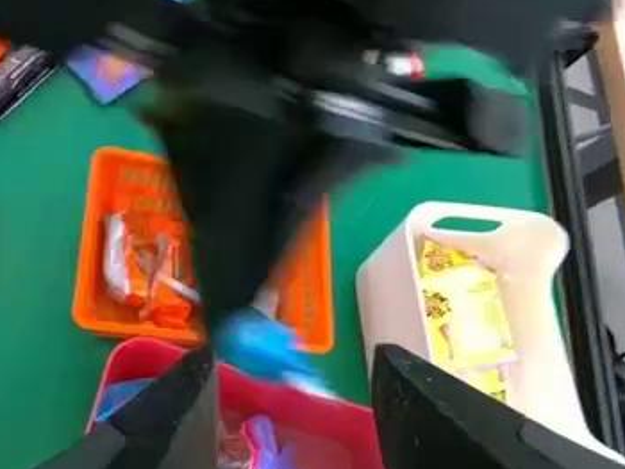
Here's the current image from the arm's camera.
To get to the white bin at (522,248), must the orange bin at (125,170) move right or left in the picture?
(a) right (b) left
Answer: a
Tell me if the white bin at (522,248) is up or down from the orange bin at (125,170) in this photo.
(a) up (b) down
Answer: b
